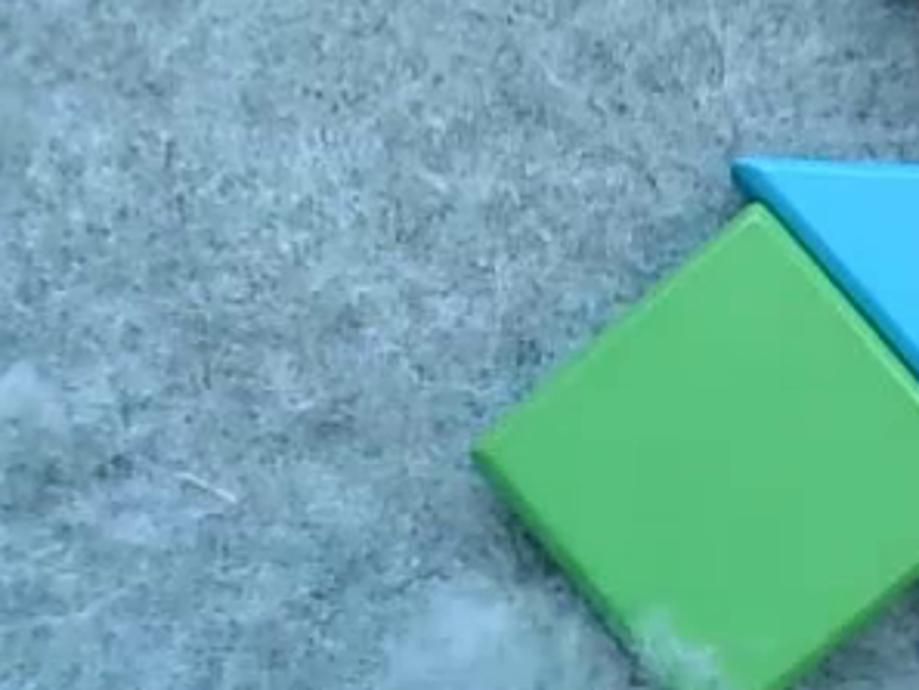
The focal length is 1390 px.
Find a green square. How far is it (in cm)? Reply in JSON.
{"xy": [737, 468], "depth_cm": 12.1}
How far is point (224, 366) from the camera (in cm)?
13.5
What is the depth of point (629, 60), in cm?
13.4
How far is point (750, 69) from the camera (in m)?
0.133
